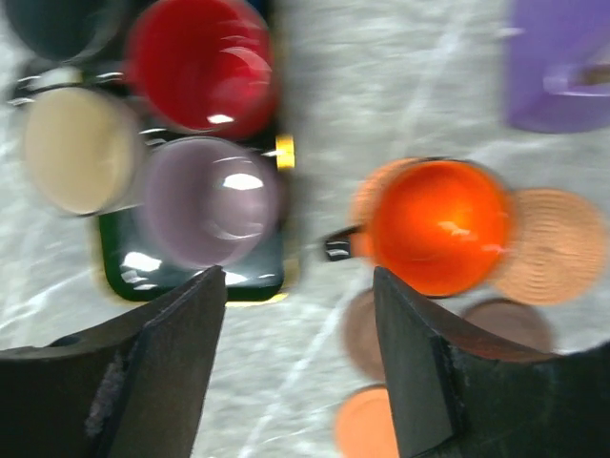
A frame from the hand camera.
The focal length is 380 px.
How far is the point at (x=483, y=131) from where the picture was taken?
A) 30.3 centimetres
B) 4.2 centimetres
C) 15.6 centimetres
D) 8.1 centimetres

A

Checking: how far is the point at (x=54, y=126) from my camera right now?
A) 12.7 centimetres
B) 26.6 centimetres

B

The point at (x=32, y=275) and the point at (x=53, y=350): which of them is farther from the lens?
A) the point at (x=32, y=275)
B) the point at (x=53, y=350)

A

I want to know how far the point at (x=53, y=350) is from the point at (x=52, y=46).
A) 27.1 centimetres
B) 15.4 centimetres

A

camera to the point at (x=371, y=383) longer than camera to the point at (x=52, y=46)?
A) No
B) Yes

B

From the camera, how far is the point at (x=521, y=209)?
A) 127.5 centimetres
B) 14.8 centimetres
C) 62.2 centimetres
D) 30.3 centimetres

D

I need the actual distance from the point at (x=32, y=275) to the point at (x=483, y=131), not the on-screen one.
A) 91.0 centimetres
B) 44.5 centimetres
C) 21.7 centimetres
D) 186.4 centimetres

B

